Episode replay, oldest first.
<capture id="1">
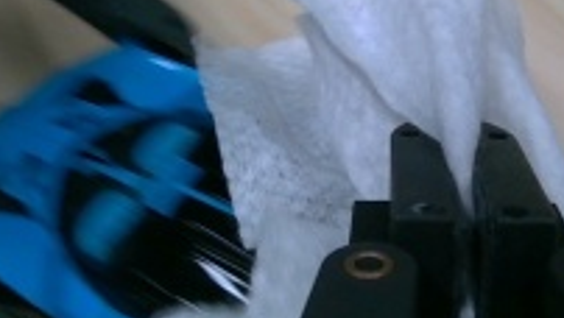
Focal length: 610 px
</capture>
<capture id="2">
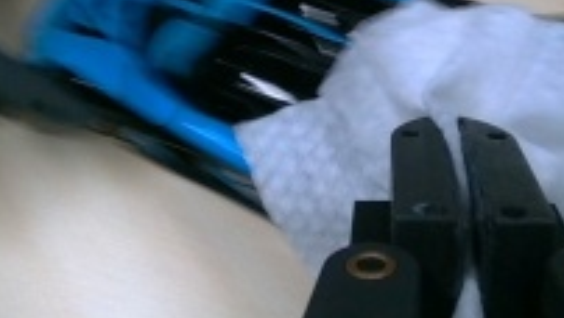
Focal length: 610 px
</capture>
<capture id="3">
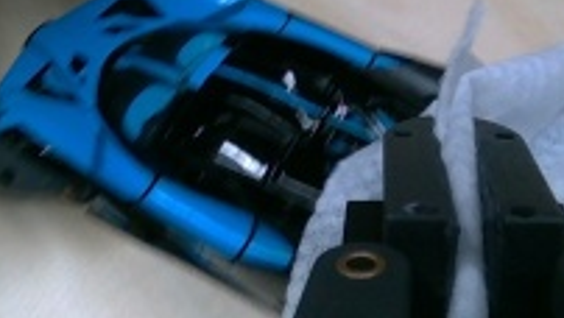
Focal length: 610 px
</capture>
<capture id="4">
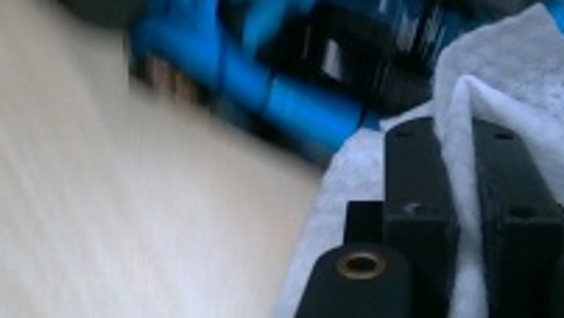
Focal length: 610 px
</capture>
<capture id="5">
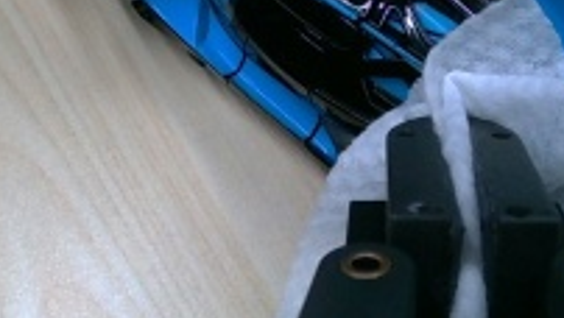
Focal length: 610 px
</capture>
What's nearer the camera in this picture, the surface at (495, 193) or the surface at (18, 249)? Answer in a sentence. The surface at (495, 193) is the nearer one.
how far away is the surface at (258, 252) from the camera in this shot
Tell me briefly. Roughly 0.138 meters.
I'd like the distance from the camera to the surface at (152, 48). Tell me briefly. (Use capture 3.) Somewhere near 0.155 meters.
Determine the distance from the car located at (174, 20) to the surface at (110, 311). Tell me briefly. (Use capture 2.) Straight line: 0.071 meters.
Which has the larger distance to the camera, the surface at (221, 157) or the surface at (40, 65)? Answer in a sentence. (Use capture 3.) The surface at (40, 65) is farther.
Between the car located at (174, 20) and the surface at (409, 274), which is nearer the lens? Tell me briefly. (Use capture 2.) the surface at (409, 274)
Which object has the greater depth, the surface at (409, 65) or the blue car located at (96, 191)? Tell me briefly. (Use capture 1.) the blue car located at (96, 191)
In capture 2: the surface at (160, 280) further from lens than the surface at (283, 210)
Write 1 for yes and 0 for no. 1
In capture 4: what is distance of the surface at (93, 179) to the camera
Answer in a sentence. It's 0.170 meters away.
